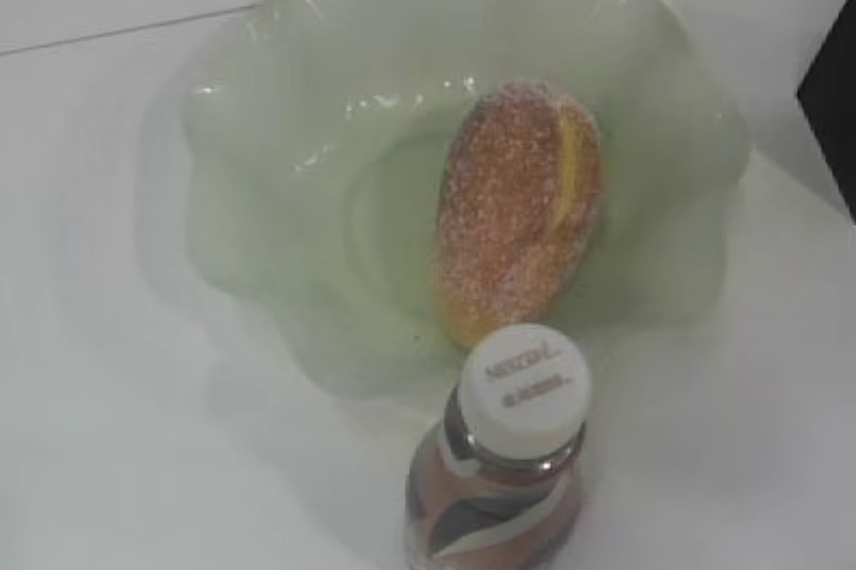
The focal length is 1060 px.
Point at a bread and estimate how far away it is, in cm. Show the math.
Position in the image: (521, 187)
Edges: (441, 202), (589, 232)
Apparent size = √((589 - 441)² + (232 - 202)²) = 151 px
Actual size ≈ 5.7 cm
Distance from the camera = focal length · actual size / apparent size = 1060 · 5.7 / 151 = 40.0 cm
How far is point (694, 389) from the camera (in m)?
0.43
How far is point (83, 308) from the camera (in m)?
0.46
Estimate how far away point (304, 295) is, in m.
0.43
